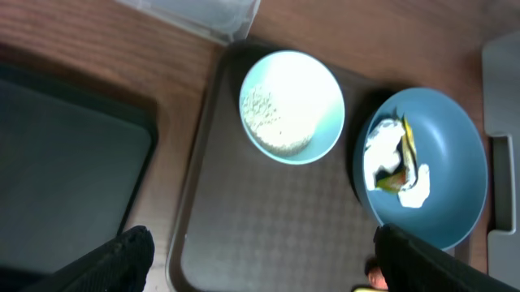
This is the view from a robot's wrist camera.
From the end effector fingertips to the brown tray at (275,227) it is 22 cm.
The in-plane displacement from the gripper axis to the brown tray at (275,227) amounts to 2 cm right and 15 cm down.
